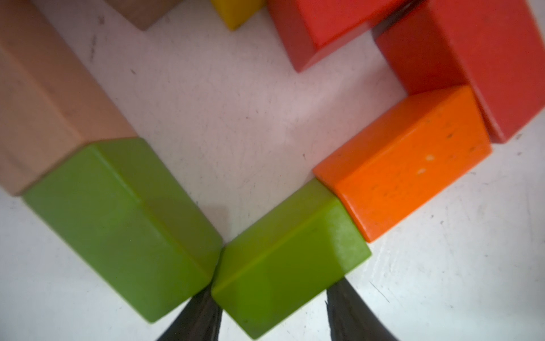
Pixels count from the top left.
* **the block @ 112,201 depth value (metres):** 0.063
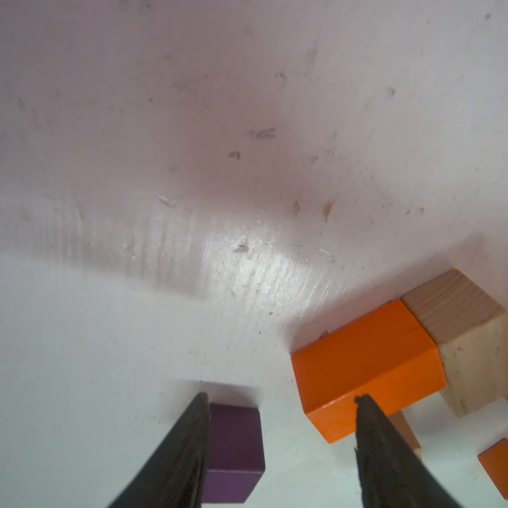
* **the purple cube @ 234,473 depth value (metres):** 0.128
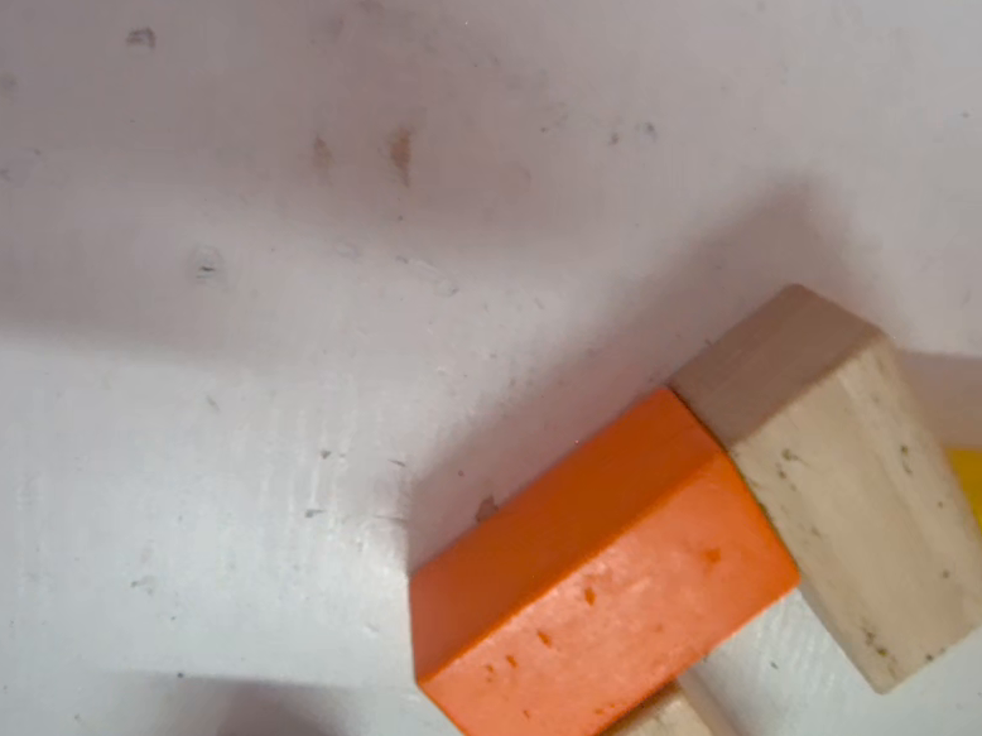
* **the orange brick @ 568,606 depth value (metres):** 0.133
